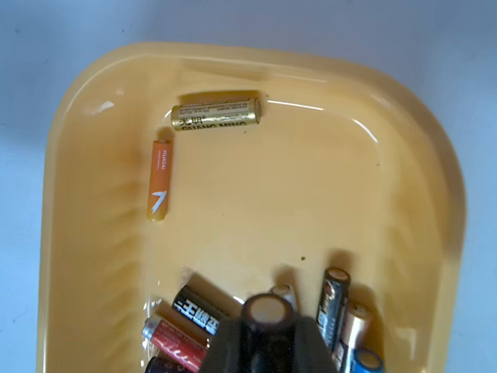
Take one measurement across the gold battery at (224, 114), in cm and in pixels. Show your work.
Real size ~ 4.8 cm
Edge pixels: (171, 119), (259, 111)
Size in pixels = sqrt((259 - 171)**2 + (119 - 111)**2) = 88 px
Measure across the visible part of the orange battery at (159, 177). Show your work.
Real size ~ 4.3 cm
Edge pixels: (156, 221), (163, 141)
Size in pixels = sqrt((163 - 156)**2 + (221 - 141)**2) = 80 px
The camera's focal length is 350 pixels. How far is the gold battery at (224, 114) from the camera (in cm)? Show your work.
Depth = focal length * real size / size in pixels = 350 * 4.8 / 88 = 19.1 cm
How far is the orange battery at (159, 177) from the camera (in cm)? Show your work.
Depth = focal length * real size / size in pixels = 350 * 4.3 / 80 = 18.8 cm
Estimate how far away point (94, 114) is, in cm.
15.3
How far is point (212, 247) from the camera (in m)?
0.20
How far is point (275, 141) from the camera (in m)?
0.18
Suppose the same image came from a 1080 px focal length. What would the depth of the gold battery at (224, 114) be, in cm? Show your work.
Depth = focal length * real size / size in pixels = 1080 * 4.8 / 88 = 58.9 cm
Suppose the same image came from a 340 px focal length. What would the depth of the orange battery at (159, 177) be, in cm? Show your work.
Depth = focal length * real size / size in pixels = 340 * 4.3 / 80 = 18.3 cm
